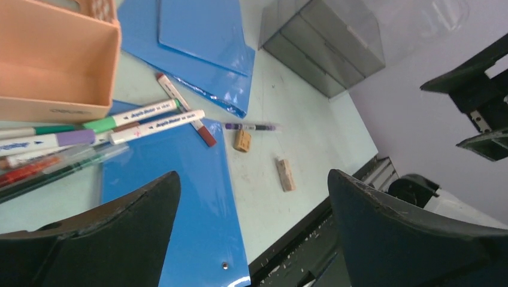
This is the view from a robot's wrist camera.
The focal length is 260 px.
Question: Is the gripper's left side, from the camera's view, the side facing the blue folder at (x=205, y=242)? Answer in JSON.
Answer: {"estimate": "yes"}

Question: To push the blue folder away from the gripper, which side of it should your hand go on, right or left, as seen from the camera? Answer in JSON.
Answer: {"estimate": "right"}

